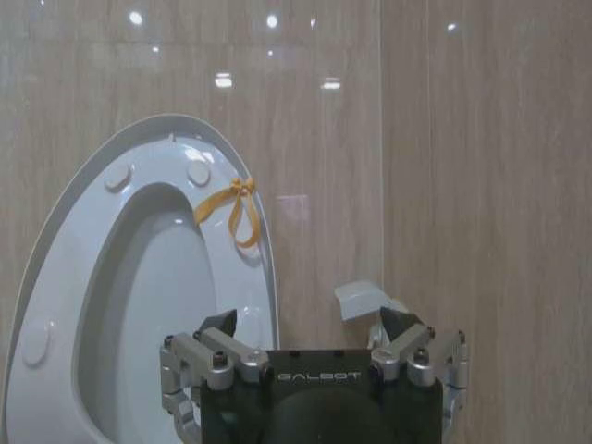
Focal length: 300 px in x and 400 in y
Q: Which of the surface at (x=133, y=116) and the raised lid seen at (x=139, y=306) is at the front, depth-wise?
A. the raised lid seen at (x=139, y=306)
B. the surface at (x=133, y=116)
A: A
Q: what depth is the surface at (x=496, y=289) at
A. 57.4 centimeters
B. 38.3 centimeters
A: B
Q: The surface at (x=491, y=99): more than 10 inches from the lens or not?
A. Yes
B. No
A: A
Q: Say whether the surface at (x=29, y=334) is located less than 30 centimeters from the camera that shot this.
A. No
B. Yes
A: A
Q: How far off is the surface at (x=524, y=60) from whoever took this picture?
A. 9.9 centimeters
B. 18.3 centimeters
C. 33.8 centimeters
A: C
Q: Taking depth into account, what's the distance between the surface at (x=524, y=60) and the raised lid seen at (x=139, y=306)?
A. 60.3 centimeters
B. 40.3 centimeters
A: A
